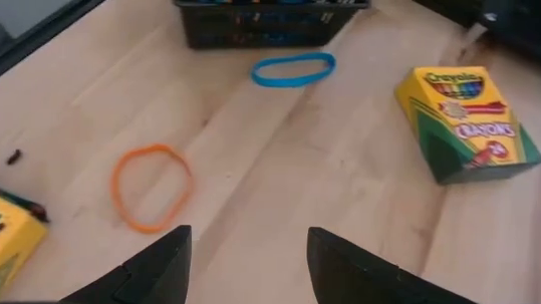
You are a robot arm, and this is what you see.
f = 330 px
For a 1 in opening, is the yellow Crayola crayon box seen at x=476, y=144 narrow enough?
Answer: no
